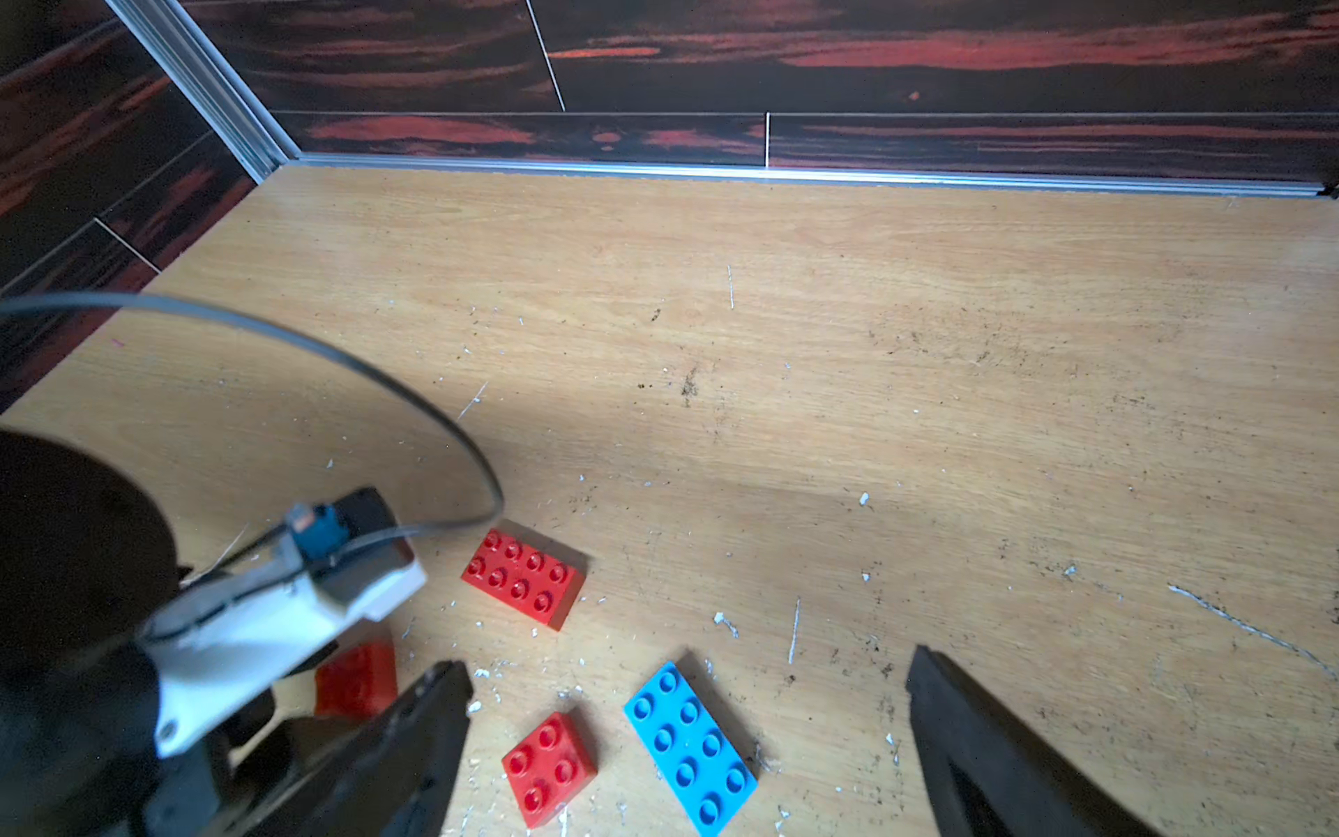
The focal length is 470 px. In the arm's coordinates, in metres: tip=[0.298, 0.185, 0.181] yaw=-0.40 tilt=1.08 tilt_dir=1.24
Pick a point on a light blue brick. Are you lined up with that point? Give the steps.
Light blue brick: pixel (688, 745)
Spot straight below the gripper: (715, 734)
Offset right in the image ≈ -0.012 m
Offset up in the image ≈ -0.005 m
Image right, in the arm's axes = (cos(yaw), sin(yaw)) = (cos(-0.40), sin(-0.40)) = (0.921, -0.389)
Image up, in the arm's axes = (-sin(yaw), cos(yaw)) = (0.389, 0.921)
Move = offset right × image right + offset up × image up = -0.012 × (0.921, -0.389) + (-0.005) × (0.389, 0.921) = (-0.013, 0.000) m
Target = tip + move = (0.298, 0.185) + (-0.013, 0.000) = (0.285, 0.185) m
Length of the move = √((-0.013)² + 0.000²) = 0.013 m
Lined up (within 0.02 m)? 0.013 < 0.02, so yes
